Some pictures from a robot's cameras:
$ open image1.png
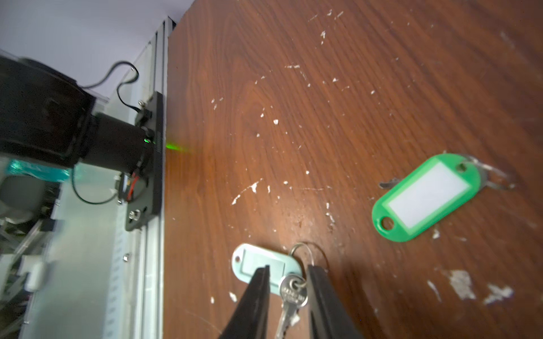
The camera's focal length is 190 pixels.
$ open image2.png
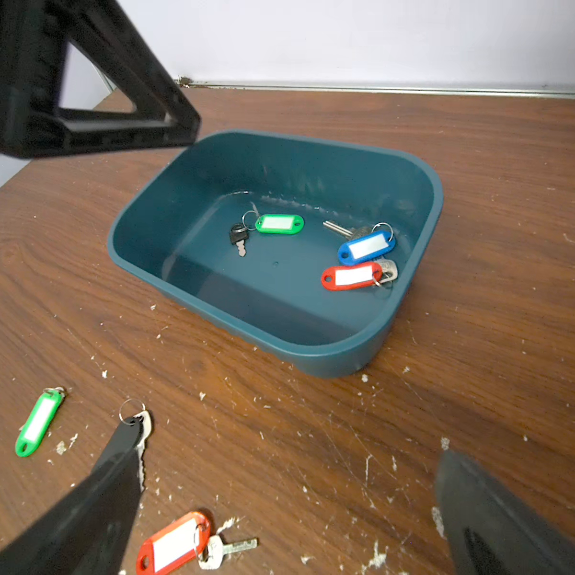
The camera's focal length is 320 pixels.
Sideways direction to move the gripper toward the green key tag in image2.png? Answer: Left.
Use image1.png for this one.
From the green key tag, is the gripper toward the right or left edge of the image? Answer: Left.
